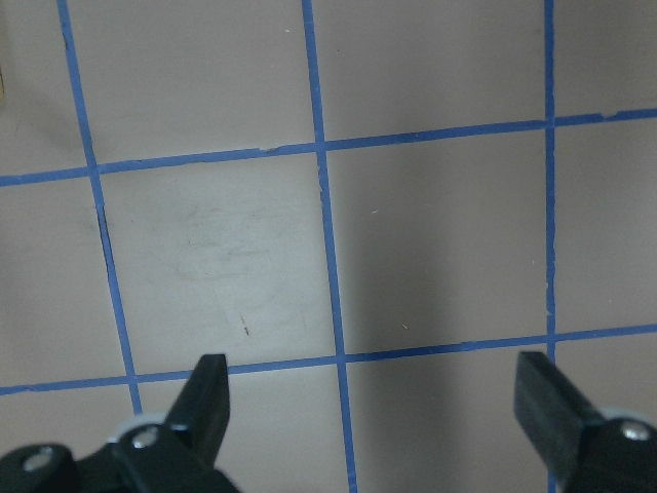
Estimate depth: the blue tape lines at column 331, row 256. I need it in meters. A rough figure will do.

0.52 m

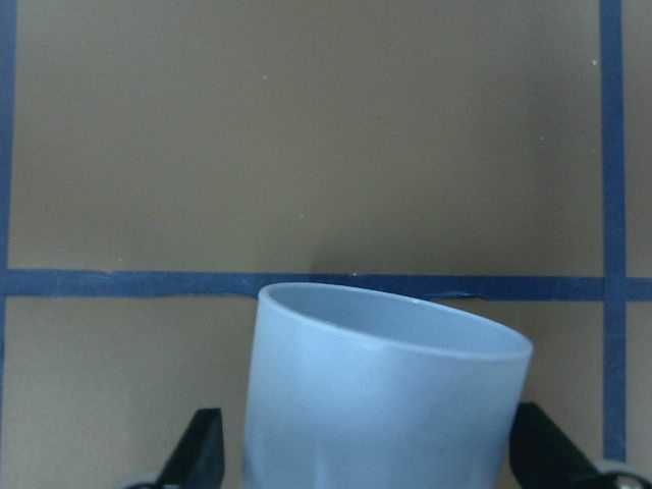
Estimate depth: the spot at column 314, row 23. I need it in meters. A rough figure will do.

0.18 m

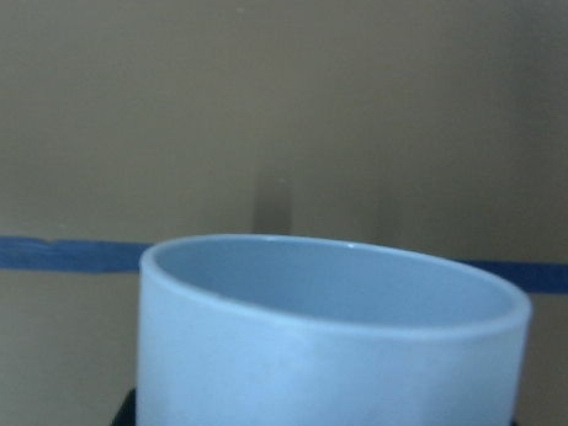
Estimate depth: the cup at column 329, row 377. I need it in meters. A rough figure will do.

0.09 m

